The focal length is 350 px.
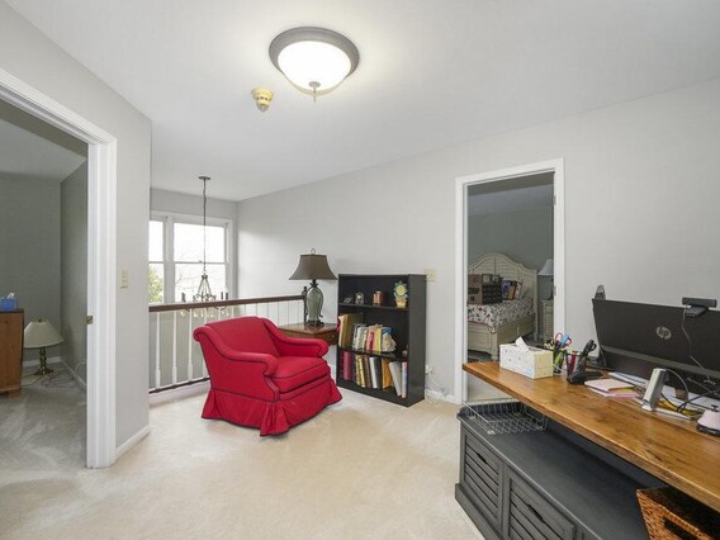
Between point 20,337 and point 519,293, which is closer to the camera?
point 20,337

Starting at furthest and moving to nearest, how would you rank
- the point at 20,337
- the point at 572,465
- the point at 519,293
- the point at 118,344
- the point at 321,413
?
the point at 519,293 → the point at 20,337 → the point at 321,413 → the point at 118,344 → the point at 572,465

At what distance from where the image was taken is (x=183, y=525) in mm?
1761

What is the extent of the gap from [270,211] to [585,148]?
415 centimetres

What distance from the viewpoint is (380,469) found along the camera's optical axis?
226cm

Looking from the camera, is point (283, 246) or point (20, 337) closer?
point (20, 337)

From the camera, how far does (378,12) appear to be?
1635 mm

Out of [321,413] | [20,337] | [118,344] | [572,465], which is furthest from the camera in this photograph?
[20,337]

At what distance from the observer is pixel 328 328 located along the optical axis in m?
4.02

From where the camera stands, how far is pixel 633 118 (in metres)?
2.41

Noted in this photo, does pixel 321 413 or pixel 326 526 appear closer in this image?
pixel 326 526

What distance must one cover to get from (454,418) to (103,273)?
2877 mm

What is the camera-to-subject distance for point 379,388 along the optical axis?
140 inches

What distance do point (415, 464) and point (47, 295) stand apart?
5.37m

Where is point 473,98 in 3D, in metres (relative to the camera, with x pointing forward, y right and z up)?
(2.44, 0.79, 1.20)

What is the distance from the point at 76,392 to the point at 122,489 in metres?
2.34

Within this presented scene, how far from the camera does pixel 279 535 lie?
1.70m

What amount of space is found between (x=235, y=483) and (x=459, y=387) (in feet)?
6.87

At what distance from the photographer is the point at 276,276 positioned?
17.5 feet

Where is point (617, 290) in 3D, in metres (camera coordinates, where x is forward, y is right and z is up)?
(2.48, 1.83, -0.15)

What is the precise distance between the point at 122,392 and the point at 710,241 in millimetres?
3946

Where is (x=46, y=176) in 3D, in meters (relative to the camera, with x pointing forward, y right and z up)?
(4.60, -4.08, 1.21)

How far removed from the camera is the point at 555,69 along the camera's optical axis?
2.09 m
